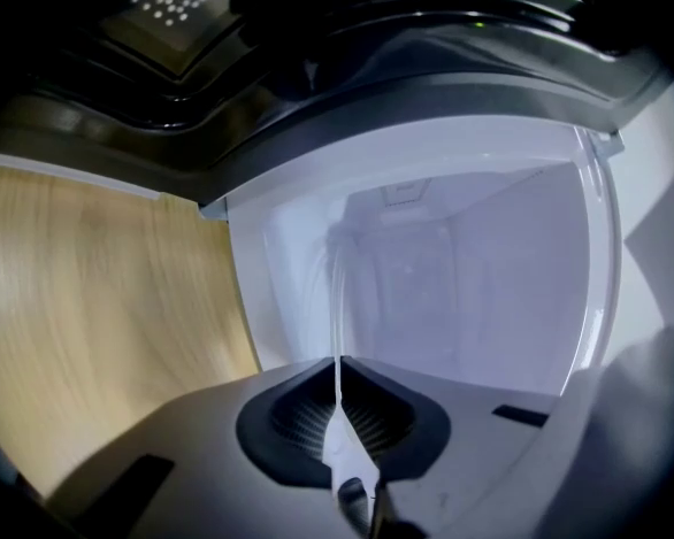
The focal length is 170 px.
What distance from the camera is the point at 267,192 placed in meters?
0.081

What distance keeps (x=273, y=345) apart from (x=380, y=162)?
0.111 metres

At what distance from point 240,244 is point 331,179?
0.061 m

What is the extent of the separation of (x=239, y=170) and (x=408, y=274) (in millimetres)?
302

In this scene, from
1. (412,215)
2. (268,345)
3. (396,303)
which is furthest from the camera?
(396,303)

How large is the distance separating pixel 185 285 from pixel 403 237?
30.8 centimetres

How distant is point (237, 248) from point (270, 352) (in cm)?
6.6

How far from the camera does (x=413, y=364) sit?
30.3 centimetres

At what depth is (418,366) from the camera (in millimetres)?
300

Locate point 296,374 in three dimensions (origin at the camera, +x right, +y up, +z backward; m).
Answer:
(-0.022, -0.057, -0.083)

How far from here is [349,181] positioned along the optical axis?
0.235 feet

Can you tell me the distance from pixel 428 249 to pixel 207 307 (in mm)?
322

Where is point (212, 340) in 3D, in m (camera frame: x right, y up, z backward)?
(-0.074, -0.042, -0.085)

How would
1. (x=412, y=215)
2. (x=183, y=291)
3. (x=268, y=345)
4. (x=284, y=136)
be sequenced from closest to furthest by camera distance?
(x=284, y=136) → (x=183, y=291) → (x=268, y=345) → (x=412, y=215)

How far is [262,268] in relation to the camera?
9.0 centimetres

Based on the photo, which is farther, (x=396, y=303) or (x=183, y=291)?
(x=396, y=303)

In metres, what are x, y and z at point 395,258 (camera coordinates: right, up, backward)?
(0.106, 0.021, -0.307)

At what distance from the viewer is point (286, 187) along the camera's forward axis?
78mm

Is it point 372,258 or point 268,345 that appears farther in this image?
point 372,258

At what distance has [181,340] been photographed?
0.068 meters

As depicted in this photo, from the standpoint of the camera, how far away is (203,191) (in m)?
0.068

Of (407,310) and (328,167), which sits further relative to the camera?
(407,310)

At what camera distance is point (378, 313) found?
321 mm
